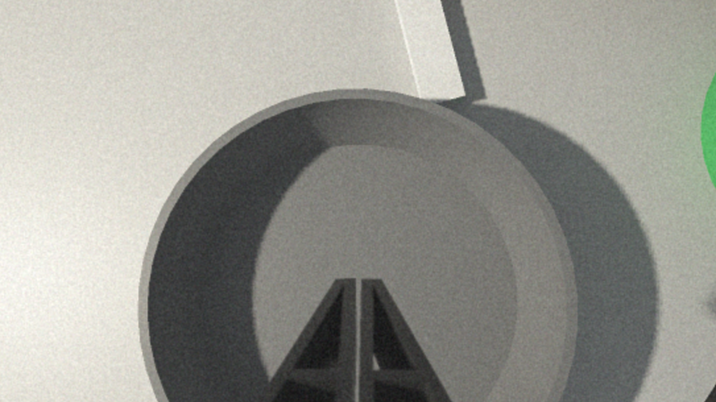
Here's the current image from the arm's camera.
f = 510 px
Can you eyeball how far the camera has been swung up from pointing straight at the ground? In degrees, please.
approx. 8 degrees

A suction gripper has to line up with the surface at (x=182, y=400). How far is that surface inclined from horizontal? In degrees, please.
approx. 78 degrees

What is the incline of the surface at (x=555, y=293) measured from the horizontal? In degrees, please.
approx. 78 degrees

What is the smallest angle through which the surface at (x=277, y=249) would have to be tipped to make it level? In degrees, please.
approx. 0 degrees

